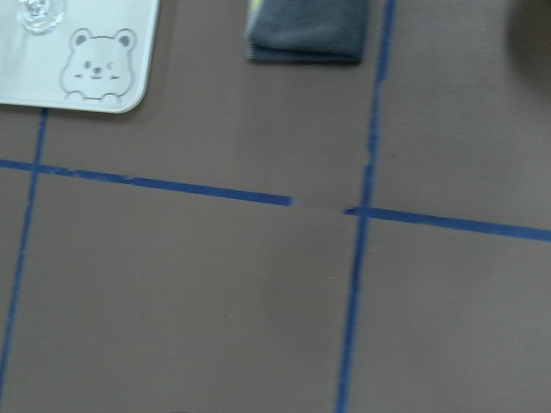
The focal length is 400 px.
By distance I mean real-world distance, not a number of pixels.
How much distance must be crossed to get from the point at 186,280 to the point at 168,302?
0.104 ft

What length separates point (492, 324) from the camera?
0.35 metres

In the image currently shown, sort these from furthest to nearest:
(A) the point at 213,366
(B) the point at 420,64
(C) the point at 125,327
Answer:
(C) the point at 125,327 → (A) the point at 213,366 → (B) the point at 420,64

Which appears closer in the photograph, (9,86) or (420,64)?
(420,64)

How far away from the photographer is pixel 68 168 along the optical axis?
1.553 feet

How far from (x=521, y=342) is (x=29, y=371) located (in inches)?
20.41

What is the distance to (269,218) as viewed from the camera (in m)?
0.41

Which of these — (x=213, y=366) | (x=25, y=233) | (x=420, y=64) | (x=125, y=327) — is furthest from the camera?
(x=25, y=233)

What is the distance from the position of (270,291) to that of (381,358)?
0.397 feet

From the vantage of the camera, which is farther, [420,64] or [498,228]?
[420,64]

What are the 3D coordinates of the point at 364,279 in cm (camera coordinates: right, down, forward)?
(8.3, 7.0, 37.7)

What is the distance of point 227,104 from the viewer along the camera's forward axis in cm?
42.9

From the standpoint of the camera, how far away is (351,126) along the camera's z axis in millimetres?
394

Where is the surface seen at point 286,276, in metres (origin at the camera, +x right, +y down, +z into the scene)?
(0.010, 0.071, 0.396)

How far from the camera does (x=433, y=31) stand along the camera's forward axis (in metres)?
0.38

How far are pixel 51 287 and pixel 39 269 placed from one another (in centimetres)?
2.8

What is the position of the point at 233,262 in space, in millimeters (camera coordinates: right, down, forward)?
(-44, 60, 412)

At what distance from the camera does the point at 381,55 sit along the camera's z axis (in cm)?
39.2

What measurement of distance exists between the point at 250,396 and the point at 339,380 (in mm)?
91

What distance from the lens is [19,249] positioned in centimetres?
48.1

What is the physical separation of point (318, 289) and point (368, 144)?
150mm

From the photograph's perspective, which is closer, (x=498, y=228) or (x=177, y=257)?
(x=498, y=228)

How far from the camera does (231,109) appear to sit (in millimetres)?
428
